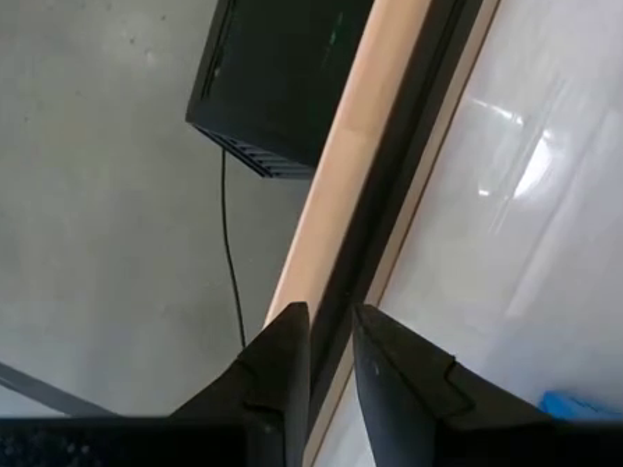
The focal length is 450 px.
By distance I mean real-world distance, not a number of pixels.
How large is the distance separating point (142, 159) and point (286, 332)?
1.090 meters

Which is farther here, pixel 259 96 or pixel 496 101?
pixel 259 96

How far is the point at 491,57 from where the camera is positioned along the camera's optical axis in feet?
0.683

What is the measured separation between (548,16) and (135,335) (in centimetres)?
118.2

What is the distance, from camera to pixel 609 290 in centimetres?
22.2

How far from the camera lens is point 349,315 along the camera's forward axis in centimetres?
22.9

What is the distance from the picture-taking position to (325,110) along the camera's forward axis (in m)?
0.516

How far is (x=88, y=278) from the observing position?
1.159 m

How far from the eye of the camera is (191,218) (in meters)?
1.089

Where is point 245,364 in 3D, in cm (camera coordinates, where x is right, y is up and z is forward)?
(-1.1, -2.1, 7.2)

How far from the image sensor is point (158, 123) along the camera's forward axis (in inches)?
41.64

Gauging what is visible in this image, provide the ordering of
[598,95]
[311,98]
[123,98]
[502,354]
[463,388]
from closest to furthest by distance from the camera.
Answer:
[463,388]
[598,95]
[502,354]
[311,98]
[123,98]

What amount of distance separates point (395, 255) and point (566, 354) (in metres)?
0.100

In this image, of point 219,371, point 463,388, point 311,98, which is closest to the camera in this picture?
point 463,388

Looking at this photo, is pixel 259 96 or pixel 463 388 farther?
pixel 259 96

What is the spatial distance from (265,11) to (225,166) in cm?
55.9

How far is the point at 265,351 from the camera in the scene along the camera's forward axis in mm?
77

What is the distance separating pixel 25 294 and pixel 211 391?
1380 millimetres

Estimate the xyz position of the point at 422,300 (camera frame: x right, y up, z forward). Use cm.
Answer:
(5.7, -3.4, 23.3)

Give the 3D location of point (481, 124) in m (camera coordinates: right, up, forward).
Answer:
(0.079, 0.050, 0.214)

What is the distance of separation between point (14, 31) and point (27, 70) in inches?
3.74

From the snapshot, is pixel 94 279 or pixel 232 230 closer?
pixel 232 230

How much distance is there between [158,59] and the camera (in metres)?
1.030
